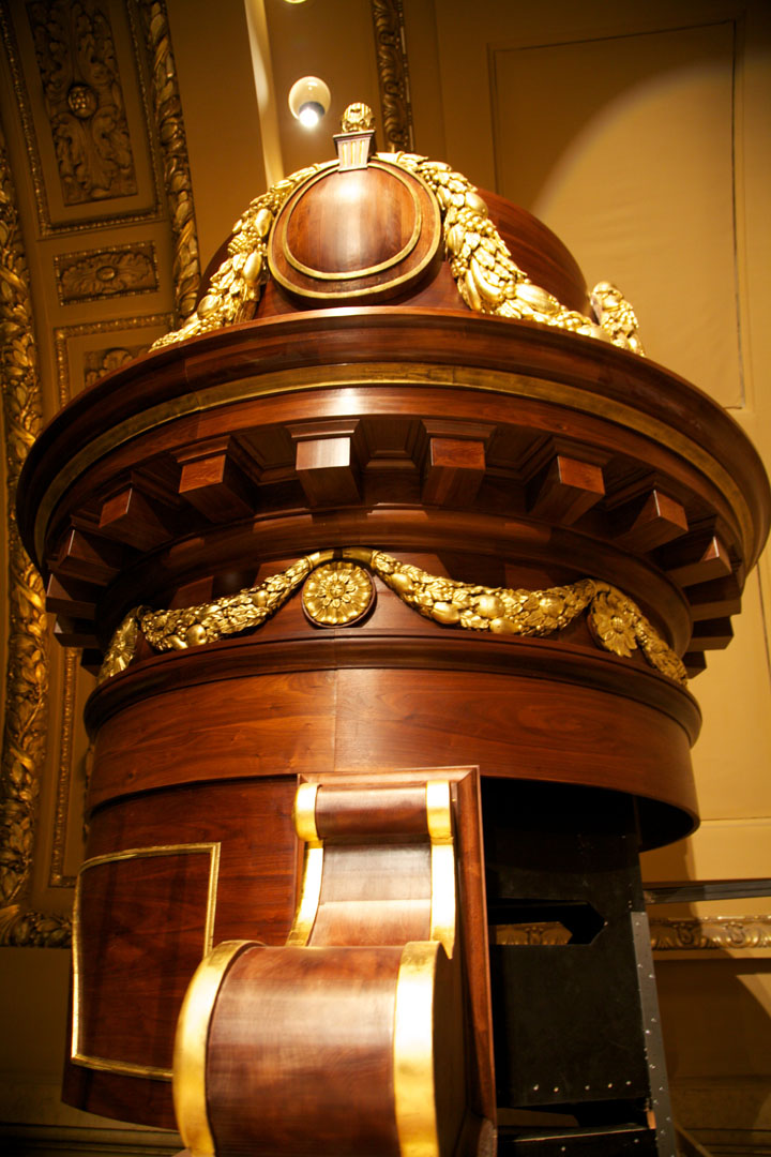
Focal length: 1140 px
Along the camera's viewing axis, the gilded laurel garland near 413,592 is 218 cm out.
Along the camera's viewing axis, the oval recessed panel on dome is 254 cm out.
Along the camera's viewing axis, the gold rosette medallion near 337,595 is 219 cm out.
